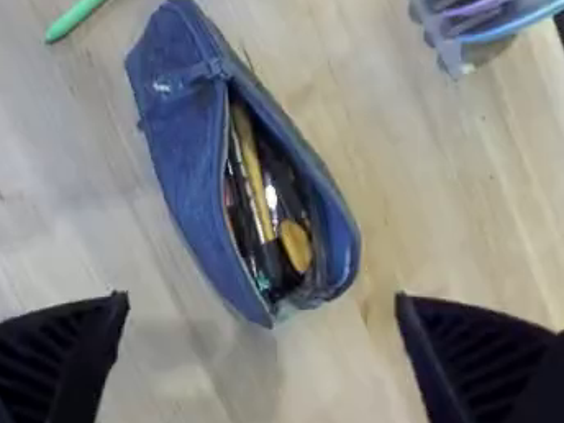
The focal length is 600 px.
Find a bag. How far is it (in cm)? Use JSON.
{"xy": [254, 200], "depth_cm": 43.5}
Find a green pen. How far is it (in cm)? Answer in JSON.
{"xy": [79, 17], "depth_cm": 41.8}
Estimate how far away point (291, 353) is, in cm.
48.2
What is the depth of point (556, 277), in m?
0.578
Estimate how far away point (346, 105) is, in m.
0.501
